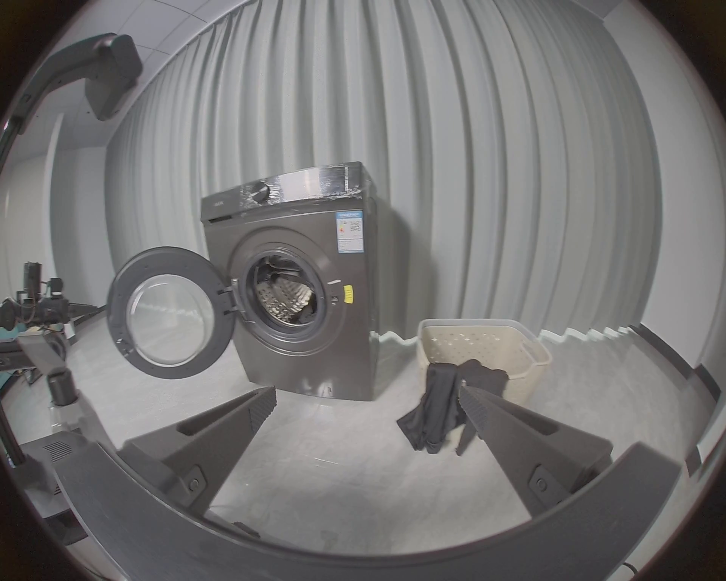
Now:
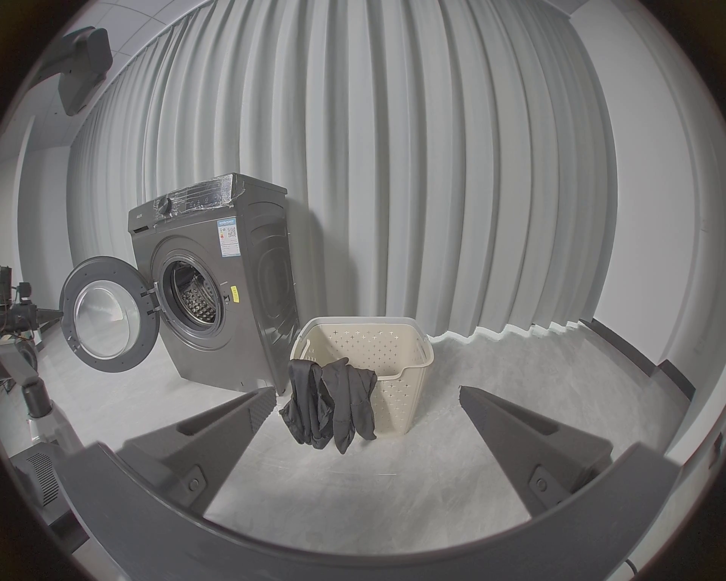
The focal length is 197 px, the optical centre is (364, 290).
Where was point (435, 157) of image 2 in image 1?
[516, 163]
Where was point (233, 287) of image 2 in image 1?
[347, 286]
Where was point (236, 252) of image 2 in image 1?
[358, 248]
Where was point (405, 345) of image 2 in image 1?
[505, 347]
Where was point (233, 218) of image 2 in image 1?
[358, 210]
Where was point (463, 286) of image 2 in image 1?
[535, 290]
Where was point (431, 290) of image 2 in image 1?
[508, 293]
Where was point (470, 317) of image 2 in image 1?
[540, 320]
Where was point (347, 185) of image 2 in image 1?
[431, 186]
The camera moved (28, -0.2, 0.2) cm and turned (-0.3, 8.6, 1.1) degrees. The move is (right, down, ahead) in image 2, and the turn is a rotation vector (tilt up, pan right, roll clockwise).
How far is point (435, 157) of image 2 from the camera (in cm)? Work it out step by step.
Match in image 1: (516, 163)
Lens distortion: too large to triangulate
Depth by eye ≈ 81.2 cm
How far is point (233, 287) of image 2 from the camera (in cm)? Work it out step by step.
Match in image 1: (347, 286)
Lens distortion: too large to triangulate
Depth by eye ≈ 55.0 cm
